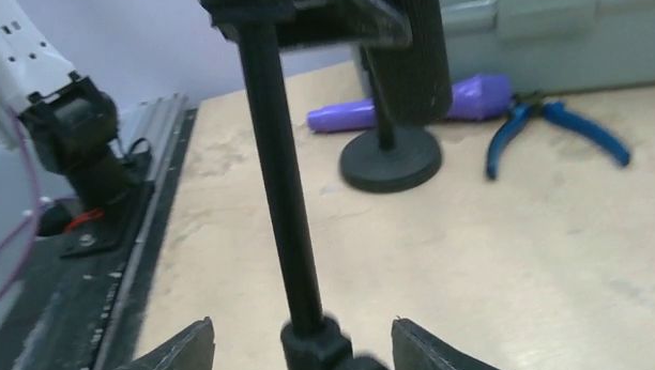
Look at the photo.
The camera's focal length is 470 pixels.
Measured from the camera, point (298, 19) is 22.0 cm away.
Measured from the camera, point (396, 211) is 44.1 cm away.
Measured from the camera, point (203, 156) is 61.7 cm away.
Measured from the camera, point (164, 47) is 76.2 cm away.
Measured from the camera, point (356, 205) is 46.1 cm away.
